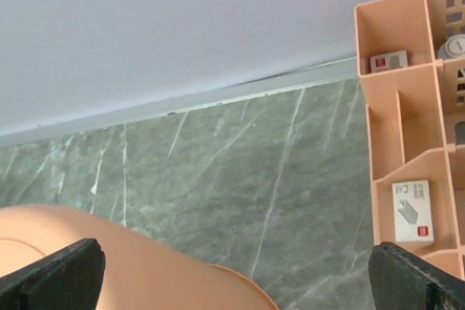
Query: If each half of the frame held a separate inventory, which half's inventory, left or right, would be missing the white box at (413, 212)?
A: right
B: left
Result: B
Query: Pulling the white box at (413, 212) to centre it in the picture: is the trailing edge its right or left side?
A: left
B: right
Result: B
